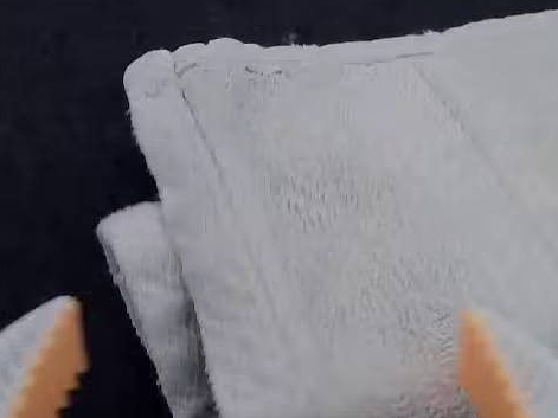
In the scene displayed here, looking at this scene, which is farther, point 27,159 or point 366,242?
point 27,159

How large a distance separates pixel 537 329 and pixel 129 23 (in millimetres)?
143

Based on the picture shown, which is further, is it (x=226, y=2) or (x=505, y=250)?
(x=226, y=2)

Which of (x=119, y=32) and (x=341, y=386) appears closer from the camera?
(x=341, y=386)

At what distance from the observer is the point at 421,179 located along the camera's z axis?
0.14m

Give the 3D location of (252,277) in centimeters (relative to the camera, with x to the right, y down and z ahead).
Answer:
(-0.5, 1.3, 12.3)

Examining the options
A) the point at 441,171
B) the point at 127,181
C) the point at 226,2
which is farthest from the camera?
the point at 226,2

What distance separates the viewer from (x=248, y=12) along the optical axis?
19.2 centimetres

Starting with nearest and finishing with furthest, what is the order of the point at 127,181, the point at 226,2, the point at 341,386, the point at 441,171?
the point at 341,386 < the point at 441,171 < the point at 127,181 < the point at 226,2

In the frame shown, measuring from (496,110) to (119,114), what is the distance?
0.10 metres

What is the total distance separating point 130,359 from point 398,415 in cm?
6.9

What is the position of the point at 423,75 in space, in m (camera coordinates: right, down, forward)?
(0.037, -0.034, 0.159)

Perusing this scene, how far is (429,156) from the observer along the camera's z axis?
0.477 ft

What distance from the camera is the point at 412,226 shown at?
0.445ft

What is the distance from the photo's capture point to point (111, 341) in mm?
153

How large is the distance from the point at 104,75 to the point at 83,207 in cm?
4.1

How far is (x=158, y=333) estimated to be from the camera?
0.12m

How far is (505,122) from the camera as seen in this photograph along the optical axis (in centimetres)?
15.5

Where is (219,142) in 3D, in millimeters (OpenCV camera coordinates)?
(-12, -14, 136)

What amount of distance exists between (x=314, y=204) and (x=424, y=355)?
0.126 feet

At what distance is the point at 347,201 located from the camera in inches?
5.37

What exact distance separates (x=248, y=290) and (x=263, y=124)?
3.9 cm

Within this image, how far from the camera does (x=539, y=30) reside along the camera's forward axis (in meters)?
0.17
